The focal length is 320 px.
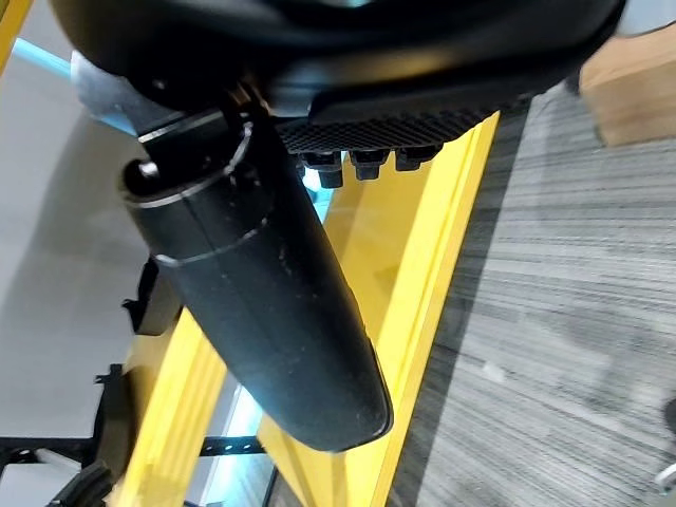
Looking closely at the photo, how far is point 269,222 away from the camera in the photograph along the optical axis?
0.05m

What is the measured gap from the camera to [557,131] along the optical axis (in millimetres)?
646

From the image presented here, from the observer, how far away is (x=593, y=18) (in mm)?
43

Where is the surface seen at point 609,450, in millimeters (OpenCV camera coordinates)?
(395, 272, 457)

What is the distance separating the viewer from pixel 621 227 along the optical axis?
1.708ft

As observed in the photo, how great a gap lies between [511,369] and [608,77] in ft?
1.57

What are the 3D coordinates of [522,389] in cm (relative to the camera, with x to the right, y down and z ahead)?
(33.0, 22.6, 57.2)

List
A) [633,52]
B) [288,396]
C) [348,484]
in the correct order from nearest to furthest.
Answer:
[288,396], [633,52], [348,484]

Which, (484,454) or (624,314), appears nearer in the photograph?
(624,314)

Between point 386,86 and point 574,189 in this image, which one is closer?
point 386,86

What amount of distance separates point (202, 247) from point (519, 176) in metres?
0.77

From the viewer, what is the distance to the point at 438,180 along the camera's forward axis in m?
0.54

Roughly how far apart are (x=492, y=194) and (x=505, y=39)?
76.2cm

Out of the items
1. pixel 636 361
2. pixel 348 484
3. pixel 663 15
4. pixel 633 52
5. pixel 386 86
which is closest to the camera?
pixel 386 86

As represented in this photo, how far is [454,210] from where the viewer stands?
50.6 centimetres

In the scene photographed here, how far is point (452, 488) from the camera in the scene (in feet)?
2.03

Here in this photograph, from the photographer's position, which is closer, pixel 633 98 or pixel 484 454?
pixel 633 98

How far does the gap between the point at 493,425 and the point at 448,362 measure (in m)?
0.14

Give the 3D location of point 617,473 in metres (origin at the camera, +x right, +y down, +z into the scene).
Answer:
(0.396, 0.299, 0.444)

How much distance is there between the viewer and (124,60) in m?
0.04

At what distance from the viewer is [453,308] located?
72.1 centimetres

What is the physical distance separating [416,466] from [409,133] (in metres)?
0.79

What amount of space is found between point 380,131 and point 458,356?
69.6 centimetres
